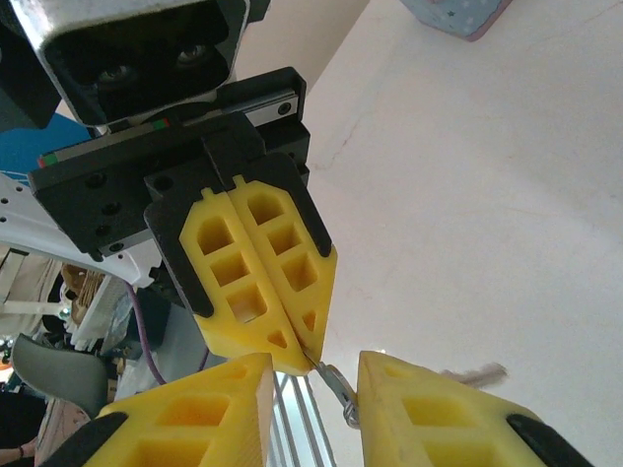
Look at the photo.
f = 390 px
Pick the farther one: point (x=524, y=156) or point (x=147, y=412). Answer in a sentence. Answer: Comparing how far point (x=524, y=156) and point (x=147, y=412) are from the camera, the farther is point (x=524, y=156).
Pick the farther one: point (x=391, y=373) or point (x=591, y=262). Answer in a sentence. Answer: Comparing how far point (x=391, y=373) and point (x=591, y=262) are from the camera, the farther is point (x=591, y=262).
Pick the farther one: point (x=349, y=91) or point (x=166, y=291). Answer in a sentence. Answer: Comparing how far point (x=349, y=91) and point (x=166, y=291) are from the camera, the farther is point (x=349, y=91).
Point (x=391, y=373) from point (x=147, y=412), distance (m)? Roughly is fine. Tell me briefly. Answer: Point (x=391, y=373) and point (x=147, y=412) sit about 0.05 meters from each other.
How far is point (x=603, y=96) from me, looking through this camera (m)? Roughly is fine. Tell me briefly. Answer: The photo places point (x=603, y=96) at a depth of 0.26 meters.
